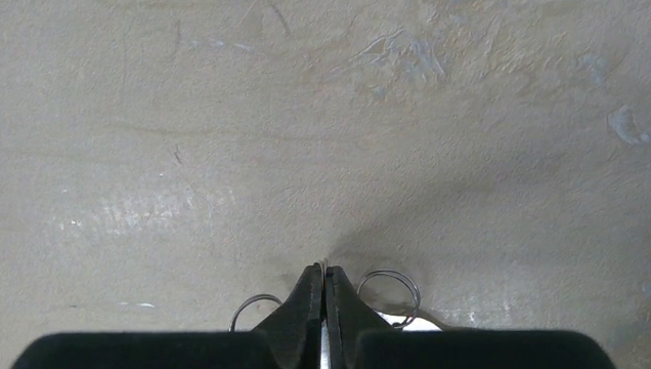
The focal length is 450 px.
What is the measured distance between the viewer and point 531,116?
14.9 cm

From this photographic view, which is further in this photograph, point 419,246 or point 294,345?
point 419,246

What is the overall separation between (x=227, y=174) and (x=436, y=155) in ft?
0.25

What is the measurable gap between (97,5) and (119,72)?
0.02 m

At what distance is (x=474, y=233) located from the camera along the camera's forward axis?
15.7cm

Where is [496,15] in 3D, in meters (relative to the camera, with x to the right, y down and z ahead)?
(0.056, -0.055, 0.145)

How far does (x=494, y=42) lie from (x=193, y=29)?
103mm

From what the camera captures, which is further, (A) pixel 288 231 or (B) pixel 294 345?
(A) pixel 288 231

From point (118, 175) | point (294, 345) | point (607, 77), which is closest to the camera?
point (294, 345)

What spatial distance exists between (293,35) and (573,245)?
12.2 centimetres

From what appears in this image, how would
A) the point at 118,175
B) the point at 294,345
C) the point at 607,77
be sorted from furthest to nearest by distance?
the point at 118,175 > the point at 607,77 > the point at 294,345

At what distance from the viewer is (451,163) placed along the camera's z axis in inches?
6.06

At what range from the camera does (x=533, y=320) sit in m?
0.16

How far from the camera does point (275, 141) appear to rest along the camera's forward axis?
0.16 m

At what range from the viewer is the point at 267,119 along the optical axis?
15.8cm

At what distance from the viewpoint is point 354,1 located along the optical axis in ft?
0.49

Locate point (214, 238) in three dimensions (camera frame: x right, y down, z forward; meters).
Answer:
(-0.042, 0.020, 0.167)

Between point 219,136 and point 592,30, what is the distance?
0.429ft

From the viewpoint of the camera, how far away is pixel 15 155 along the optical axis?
0.558 feet

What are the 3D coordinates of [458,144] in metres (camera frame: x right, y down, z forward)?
(0.046, -0.014, 0.153)

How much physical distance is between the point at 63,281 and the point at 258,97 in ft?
0.35

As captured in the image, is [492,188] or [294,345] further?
[492,188]

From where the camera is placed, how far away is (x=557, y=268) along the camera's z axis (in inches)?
6.14
